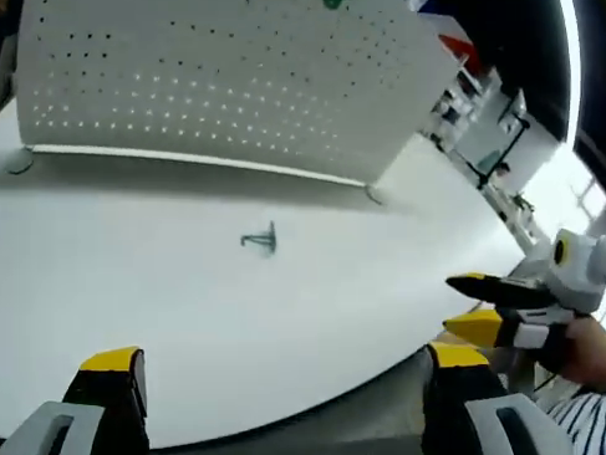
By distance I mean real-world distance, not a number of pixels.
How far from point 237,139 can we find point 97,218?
238 mm

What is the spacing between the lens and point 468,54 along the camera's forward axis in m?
2.742

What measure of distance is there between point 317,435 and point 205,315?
0.558 ft

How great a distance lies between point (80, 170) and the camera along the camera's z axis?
0.856 ft

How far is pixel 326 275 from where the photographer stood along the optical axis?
357 mm

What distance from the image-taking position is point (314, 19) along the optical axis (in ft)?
0.890

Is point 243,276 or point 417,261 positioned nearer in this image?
point 243,276

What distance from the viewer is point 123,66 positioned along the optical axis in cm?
22.4

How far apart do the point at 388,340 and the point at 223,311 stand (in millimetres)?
225

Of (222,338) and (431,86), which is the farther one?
(431,86)

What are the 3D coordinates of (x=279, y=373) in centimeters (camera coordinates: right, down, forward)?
(-2.1, 14.5, 23.4)

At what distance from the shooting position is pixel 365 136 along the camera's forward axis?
48.1 centimetres

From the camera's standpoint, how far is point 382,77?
1.257 feet

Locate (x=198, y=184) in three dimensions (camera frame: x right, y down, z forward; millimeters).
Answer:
(-150, -62, 356)

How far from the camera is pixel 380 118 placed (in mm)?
458

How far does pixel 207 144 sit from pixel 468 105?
4388 mm

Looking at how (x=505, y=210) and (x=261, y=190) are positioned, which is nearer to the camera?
(x=261, y=190)

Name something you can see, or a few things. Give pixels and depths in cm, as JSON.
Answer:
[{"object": "white perforated mounting plate", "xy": [189, 57], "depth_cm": 25.8}, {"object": "small green hook", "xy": [259, 241], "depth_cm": 33.9}]
